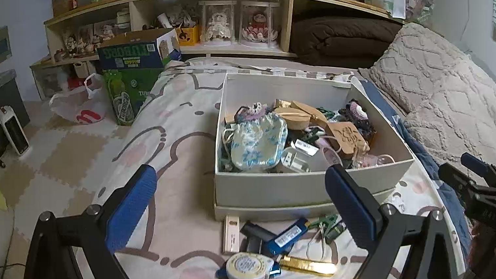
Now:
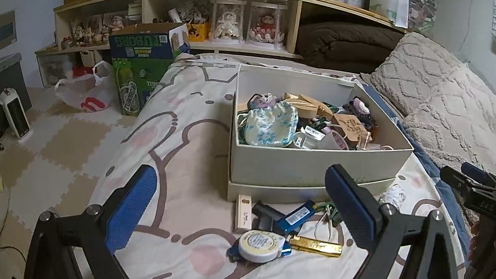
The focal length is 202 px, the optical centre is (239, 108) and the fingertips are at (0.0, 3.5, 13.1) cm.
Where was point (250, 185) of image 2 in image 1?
[237, 207]
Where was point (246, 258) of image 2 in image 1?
out of view
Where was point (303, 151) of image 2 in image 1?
[290, 173]
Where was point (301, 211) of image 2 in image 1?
[292, 230]
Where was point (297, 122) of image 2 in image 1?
[287, 136]
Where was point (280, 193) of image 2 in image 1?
[269, 213]
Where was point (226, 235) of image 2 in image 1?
[214, 257]
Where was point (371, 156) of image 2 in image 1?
[368, 171]
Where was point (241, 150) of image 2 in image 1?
[222, 177]
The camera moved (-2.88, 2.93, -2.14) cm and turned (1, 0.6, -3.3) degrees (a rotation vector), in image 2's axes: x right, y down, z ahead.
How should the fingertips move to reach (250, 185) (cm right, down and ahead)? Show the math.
Match in image 1: (237, 207)
Lens distortion: too large to triangulate
Depth by eye ≈ 26.5 cm
Right of the camera ≈ 1.6 cm
Down from the camera ≈ 10.6 cm
From the fingertips = (right, down, depth) - fingertips = (1.6, 10.6, 26.5) - (0.0, 3.5, 13.1) = (1.6, 7.1, 13.4) cm
Between the fingers? no
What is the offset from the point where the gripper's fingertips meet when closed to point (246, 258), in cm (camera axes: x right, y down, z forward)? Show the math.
Match in image 1: out of view, so can't triangulate
Depth by eye ≈ 19.0 cm
Right of the camera ≈ 0.9 cm
Down from the camera ≈ 17.7 cm
From the fingertips = (right, down, depth) - fingertips = (0.9, 17.7, 19.0) - (0.0, 3.5, 13.1) = (0.9, 14.2, 5.9) cm
Between the fingers? no
